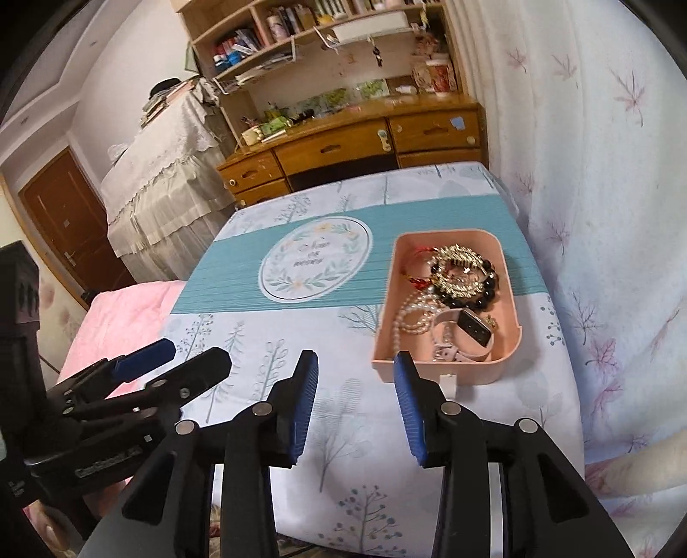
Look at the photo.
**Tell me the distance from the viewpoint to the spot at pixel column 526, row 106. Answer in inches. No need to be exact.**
15 in

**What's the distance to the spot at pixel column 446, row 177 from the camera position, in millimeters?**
477 mm

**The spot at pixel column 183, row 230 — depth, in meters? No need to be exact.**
1.27 m

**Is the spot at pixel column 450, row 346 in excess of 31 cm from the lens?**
Nope

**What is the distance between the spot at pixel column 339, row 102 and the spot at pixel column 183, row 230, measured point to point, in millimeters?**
1167 mm

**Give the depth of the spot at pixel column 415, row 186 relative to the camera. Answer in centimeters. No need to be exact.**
48 cm

